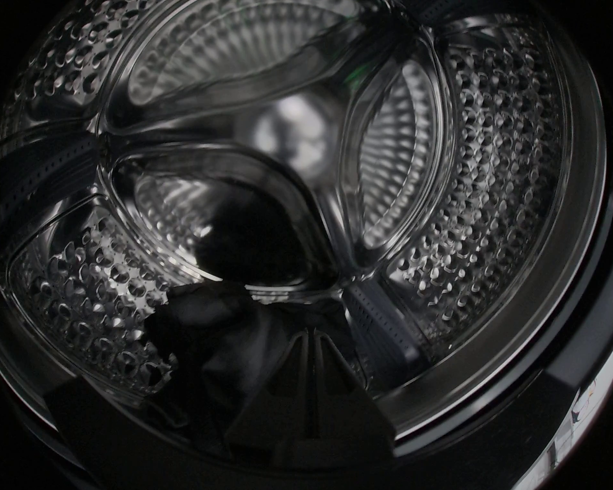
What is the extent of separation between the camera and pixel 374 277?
0.917 ft

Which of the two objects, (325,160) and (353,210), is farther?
(353,210)

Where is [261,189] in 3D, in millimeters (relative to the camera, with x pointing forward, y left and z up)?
(173, 48, 60)

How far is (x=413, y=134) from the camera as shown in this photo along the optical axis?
0.200m

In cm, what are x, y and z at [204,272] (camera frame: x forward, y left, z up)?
(23.2, 15.8, -4.3)

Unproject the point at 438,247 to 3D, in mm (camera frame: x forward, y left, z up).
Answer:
(210, -197, -4)

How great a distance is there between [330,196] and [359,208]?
50mm

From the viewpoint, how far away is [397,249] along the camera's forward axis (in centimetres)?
26.9

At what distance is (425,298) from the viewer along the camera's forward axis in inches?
7.93

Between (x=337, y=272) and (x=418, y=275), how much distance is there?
130mm

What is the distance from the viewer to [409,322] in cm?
19.0

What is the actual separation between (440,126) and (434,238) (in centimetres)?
17.3

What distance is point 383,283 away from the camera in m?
0.266

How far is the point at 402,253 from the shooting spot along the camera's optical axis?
0.263 meters

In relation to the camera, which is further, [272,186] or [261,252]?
[261,252]

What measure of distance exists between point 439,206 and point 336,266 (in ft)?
0.627

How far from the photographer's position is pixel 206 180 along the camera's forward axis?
0.165 meters

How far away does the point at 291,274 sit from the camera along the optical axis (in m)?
0.269

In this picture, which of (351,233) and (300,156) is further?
(351,233)

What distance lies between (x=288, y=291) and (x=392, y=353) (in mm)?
188

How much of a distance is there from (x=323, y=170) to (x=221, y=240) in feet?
0.519
